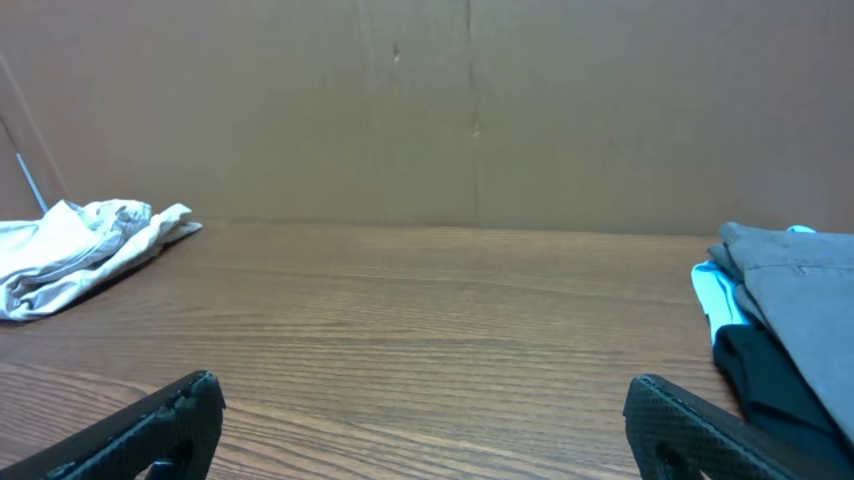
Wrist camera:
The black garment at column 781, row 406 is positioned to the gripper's right.
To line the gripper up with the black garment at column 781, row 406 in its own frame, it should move 23.0 centimetres right and 14.2 centimetres down.
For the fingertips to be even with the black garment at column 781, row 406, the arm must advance 13.7 centimetres.
